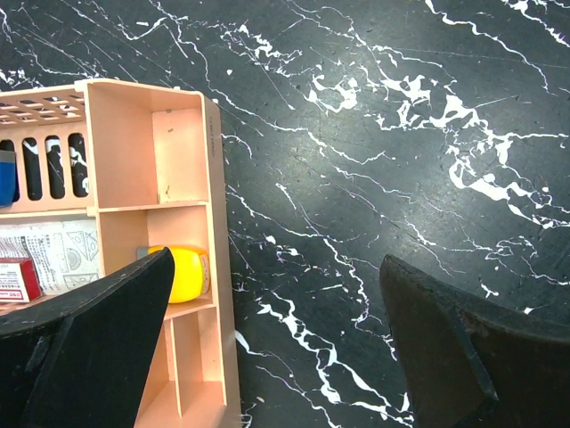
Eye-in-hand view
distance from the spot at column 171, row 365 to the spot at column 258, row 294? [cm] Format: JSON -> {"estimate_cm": 10.2}
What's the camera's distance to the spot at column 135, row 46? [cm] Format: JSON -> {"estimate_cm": 30.3}
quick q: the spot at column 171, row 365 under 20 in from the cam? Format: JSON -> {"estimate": true}
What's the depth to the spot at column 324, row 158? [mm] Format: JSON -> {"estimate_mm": 291}
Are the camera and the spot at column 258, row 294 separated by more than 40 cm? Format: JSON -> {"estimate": false}
